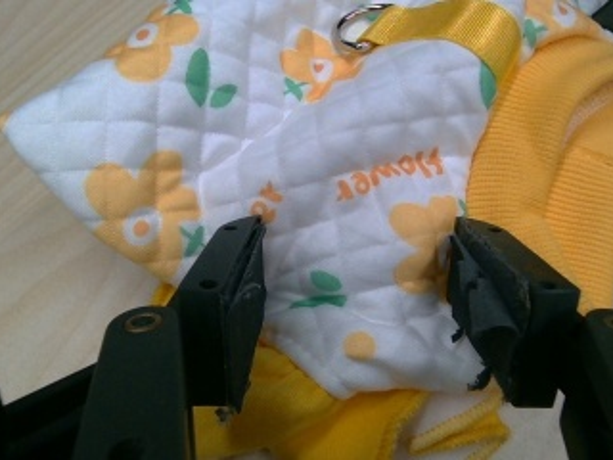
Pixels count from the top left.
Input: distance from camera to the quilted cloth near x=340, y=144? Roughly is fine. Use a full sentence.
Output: The depth of the quilted cloth near x=340, y=144 is 4 inches.
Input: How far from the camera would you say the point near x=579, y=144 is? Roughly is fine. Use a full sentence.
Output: From the lens, the point near x=579, y=144 is about 4 inches away.
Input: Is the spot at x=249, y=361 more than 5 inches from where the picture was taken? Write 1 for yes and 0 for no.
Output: 0
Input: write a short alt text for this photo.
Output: a robot gripper reaches toward a cheerful printed fabric item lying on a light surface.
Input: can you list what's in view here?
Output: a white quilted floral fabric item with yellow trim and a metal ring, two black gripper fingers, and a pale wood-look surface.
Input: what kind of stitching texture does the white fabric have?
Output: a quilted grid
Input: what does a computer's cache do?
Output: it keeps recently or often used data close at hand so it can be fetched faster.
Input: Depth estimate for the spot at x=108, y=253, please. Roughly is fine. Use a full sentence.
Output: The spot at x=108, y=253 lies at roughly 5 inches from the camera.
